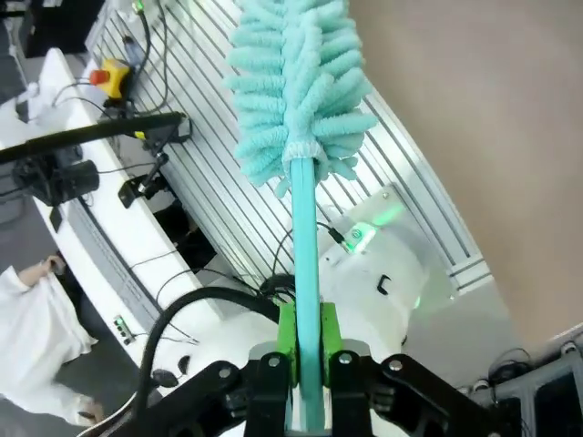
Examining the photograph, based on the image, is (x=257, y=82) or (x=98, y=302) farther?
(x=98, y=302)

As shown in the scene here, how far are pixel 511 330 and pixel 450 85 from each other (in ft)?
4.194

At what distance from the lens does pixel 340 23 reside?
0.469ft

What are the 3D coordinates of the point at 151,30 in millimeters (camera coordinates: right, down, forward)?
(-310, -438, 600)

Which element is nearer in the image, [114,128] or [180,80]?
[114,128]

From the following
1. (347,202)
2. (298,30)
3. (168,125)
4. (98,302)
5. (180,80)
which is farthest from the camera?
(98,302)

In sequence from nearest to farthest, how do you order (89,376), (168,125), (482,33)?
(482,33), (168,125), (89,376)

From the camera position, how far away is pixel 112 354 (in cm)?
123.9

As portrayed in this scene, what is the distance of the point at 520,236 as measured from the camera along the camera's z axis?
1.044 ft

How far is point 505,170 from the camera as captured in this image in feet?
0.999

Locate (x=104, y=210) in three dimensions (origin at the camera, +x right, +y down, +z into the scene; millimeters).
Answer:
(-462, -37, 728)

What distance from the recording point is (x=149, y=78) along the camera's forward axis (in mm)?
655

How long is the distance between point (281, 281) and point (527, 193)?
50.0 cm

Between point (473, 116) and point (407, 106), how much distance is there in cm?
7.4

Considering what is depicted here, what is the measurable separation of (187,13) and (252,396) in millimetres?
706

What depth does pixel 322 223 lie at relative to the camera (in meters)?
0.547

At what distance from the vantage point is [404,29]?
29.9cm

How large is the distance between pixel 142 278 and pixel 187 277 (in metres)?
0.168

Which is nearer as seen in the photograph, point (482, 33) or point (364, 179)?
point (482, 33)

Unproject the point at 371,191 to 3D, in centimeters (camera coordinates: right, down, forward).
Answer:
(13.4, -5.6, 53.2)

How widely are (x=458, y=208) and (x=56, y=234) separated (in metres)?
1.137

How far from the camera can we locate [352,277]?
42.6cm

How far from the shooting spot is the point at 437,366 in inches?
53.00
